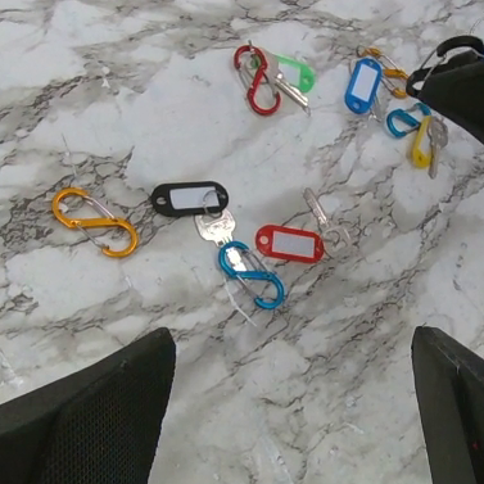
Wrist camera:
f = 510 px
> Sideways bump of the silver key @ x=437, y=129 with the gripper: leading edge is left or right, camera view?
right
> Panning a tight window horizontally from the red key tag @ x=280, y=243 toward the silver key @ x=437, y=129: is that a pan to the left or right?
right
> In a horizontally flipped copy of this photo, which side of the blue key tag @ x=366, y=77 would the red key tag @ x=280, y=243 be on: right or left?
right
